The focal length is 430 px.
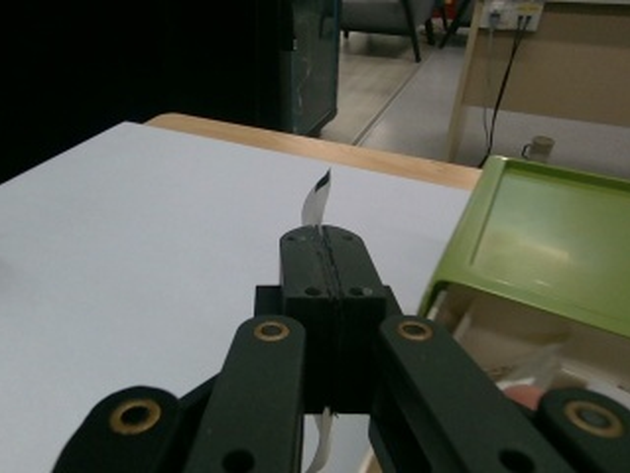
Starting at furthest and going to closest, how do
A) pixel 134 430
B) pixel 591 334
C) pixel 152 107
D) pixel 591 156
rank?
1. pixel 591 156
2. pixel 152 107
3. pixel 591 334
4. pixel 134 430

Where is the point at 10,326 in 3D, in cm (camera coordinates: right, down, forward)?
(-23.2, 6.8, 30.8)

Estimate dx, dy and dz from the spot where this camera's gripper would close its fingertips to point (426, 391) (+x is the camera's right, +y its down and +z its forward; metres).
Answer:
(0.015, 0.014, -0.054)

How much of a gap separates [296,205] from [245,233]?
68mm

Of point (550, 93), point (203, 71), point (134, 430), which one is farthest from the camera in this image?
point (550, 93)

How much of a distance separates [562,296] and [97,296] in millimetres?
318

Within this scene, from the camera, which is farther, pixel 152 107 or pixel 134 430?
pixel 152 107

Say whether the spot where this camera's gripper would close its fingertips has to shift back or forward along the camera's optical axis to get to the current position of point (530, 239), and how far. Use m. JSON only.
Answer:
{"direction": "forward", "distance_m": 0.085}

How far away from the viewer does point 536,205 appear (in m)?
0.221

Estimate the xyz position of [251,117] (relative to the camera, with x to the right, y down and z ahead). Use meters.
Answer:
(-0.239, -0.441, 1.569)

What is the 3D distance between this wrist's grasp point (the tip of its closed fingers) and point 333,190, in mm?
362

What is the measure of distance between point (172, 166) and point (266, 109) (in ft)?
3.736

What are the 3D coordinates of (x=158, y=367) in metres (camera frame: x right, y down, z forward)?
(-0.107, 0.089, 0.284)

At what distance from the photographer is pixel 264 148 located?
0.584 meters

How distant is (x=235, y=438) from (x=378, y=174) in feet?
1.533

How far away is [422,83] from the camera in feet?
9.170

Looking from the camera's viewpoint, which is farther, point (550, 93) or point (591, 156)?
point (591, 156)

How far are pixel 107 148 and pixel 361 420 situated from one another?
475 millimetres

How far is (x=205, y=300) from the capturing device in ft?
1.099

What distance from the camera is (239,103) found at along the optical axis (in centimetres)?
149.4

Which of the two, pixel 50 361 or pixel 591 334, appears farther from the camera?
pixel 50 361

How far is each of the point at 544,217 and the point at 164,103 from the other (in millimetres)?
1251

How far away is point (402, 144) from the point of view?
208.8 cm

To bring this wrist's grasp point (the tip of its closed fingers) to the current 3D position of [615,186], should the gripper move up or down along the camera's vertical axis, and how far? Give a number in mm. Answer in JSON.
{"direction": "up", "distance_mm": 33}

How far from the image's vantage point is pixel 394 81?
284.4 cm

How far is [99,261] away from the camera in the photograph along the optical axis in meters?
0.369

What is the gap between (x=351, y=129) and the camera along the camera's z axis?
224.0 centimetres
